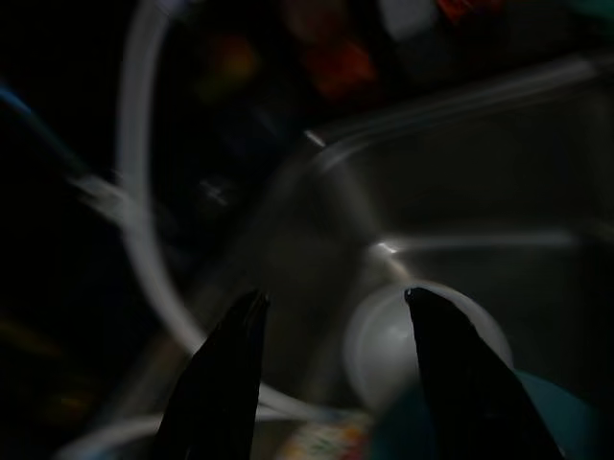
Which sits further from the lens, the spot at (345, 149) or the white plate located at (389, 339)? The spot at (345, 149), by depth.
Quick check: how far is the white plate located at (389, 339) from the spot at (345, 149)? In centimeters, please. I'd say 24.6 centimeters.
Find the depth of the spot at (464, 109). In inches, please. The depth is 17.6 inches.
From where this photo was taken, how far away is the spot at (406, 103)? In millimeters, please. Its depth is about 496 millimeters.
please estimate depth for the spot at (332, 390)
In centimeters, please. Approximately 47.0 centimeters.
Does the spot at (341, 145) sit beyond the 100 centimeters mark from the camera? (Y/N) N
